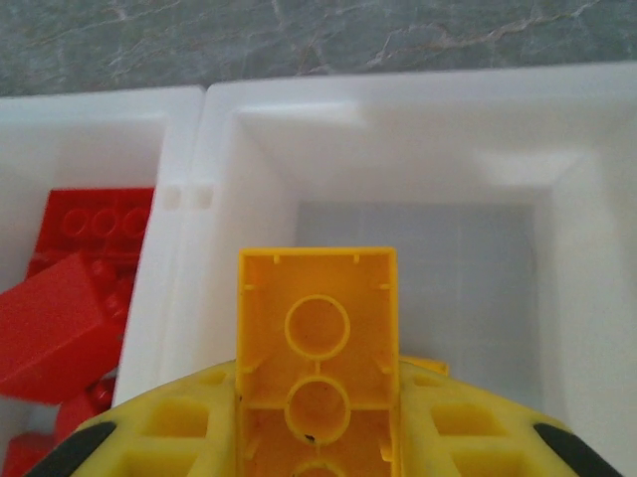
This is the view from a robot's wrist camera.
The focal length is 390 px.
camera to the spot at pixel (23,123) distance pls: 4.9in.
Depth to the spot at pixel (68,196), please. 7.0in.
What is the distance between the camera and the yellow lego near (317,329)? 3.2in.
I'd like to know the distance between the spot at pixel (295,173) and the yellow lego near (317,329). 3.1in.
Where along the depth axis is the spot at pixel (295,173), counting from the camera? 5.7in.
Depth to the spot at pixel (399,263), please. 6.5in.
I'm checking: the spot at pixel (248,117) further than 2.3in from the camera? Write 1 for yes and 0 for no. 1
